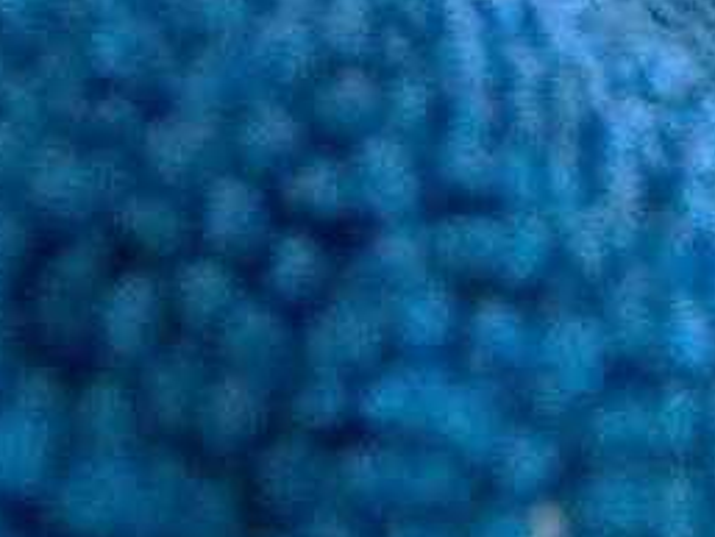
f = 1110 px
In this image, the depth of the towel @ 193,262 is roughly 0.057 meters.
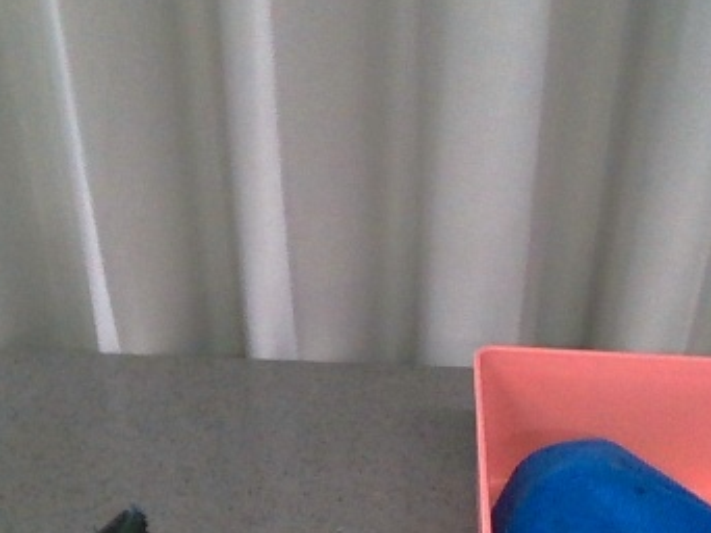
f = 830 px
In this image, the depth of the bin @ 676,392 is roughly 0.551 meters.
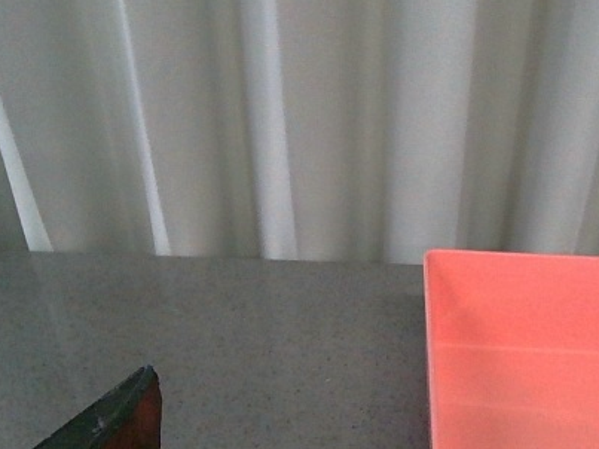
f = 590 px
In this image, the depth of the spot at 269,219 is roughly 0.738 meters.
